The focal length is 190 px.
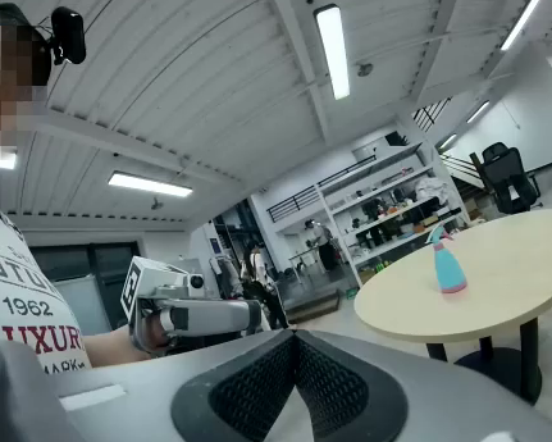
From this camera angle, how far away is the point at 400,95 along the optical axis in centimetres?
284.7

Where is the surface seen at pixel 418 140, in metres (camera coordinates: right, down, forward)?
(2.510, -1.502, 2.833)

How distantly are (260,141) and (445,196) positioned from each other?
9.755ft

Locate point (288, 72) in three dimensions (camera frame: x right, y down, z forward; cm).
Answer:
(11.2, -168.9, 191.8)

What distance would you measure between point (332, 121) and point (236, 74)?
1957mm

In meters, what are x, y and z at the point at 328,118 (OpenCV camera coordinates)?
(0.853, -1.740, 2.999)

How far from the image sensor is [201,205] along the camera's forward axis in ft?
14.06

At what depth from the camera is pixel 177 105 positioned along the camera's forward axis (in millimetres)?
1796

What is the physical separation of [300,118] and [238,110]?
101.7 cm

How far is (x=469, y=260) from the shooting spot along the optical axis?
1.794 feet

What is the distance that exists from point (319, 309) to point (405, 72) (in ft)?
13.34

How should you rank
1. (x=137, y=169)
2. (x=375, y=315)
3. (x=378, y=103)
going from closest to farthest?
(x=375, y=315) → (x=137, y=169) → (x=378, y=103)

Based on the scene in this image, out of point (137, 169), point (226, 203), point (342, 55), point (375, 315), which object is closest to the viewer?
point (375, 315)

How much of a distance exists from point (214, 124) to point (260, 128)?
0.70m

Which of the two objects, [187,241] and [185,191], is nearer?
[185,191]

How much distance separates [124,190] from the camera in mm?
2570

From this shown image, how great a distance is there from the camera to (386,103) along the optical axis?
2996 mm

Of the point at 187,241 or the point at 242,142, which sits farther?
the point at 187,241

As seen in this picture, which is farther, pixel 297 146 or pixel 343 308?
pixel 297 146

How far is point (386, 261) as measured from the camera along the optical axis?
9.017 ft

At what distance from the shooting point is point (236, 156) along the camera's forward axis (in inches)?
123.90

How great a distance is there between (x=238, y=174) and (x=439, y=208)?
3.56m

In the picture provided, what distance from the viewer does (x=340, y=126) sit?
10.887 feet
